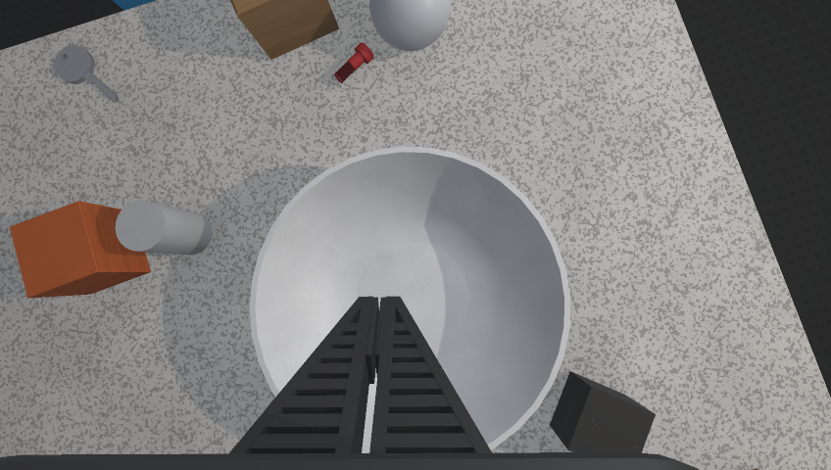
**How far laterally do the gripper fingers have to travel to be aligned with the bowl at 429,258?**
Right 17 mm.

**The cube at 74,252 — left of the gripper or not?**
Yes.

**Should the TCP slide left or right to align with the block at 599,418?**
Right.

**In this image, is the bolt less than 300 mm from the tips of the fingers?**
Yes.

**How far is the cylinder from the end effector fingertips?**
178 mm.

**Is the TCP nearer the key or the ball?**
The ball.

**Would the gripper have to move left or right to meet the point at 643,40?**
Right.

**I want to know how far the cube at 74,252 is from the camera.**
226 mm.

